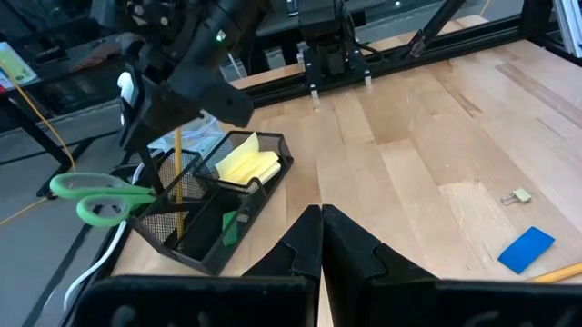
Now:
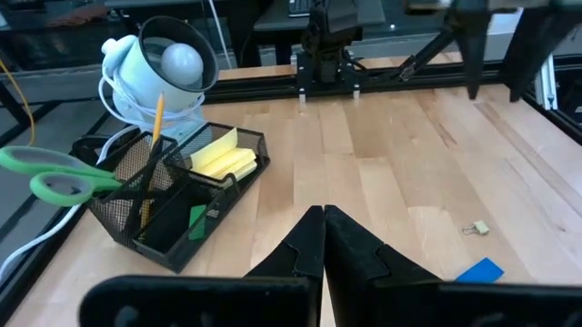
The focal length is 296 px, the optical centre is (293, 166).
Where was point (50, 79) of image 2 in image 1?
[81, 119]
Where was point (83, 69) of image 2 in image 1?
[108, 104]
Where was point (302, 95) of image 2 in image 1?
[314, 91]
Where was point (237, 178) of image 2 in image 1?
[263, 181]
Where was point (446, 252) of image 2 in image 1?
[486, 227]
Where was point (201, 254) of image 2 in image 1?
[237, 259]
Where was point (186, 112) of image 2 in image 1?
[204, 128]
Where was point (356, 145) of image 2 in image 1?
[376, 132]
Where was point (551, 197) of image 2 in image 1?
out of view
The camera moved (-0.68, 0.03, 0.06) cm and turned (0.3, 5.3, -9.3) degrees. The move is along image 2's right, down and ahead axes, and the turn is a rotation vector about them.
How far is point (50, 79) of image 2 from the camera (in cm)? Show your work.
Match in image 1: (81, 119)
Lens distortion: small
With the camera's turn undone = (81, 119) rotated by (-0.3, -5.3, 9.3) degrees = (48, 79)
Parallax in x = 48 − 50 = -2 px, too small to triangulate
Depth by eye ≈ 292.9 cm
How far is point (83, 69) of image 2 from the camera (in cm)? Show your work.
Match in image 1: (108, 104)
Lens distortion: small
With the camera's turn undone = (108, 104) rotated by (-0.3, -5.3, 9.3) degrees = (81, 69)
Parallax in x = 81 − 83 = -2 px, too small to triangulate
Depth by eye ≈ 301.0 cm
